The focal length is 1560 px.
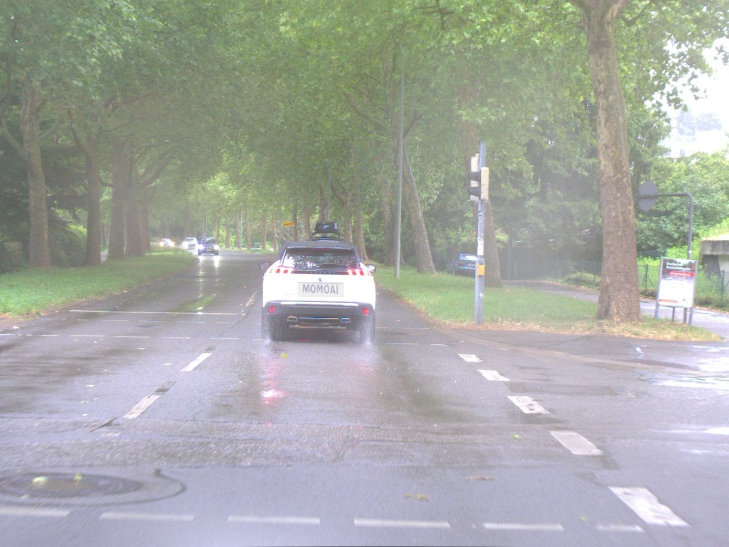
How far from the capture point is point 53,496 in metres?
9.23

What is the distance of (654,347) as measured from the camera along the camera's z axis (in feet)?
81.7

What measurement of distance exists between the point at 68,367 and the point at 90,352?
2218 millimetres

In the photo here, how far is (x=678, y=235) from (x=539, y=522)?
214ft

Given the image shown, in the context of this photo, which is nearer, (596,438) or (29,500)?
(29,500)

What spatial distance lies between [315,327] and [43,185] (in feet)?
144

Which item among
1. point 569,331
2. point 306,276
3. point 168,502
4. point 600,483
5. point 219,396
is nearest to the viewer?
point 168,502

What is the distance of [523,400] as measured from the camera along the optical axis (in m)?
15.8

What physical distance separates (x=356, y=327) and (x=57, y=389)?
8.06 m

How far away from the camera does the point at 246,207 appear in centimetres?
2306

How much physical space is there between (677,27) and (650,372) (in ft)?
50.5

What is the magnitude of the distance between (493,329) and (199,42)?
2387 centimetres

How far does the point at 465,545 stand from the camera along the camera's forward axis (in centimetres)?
828

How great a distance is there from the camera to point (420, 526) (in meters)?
8.80

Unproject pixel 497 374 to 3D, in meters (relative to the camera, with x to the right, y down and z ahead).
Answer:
(1.60, 1.21, 18.80)

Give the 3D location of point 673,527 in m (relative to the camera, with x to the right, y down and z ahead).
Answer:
(1.79, 1.46, 9.05)

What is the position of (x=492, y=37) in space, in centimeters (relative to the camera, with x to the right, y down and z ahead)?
(314, -573, 3817)

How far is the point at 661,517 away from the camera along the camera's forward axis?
9274 mm

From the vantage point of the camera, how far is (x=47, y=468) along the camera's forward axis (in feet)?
34.1

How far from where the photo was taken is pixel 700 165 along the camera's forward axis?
72.5 meters

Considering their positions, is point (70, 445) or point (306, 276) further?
point (306, 276)

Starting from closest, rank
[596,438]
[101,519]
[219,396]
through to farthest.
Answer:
[101,519] → [596,438] → [219,396]

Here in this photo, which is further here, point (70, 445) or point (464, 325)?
point (464, 325)
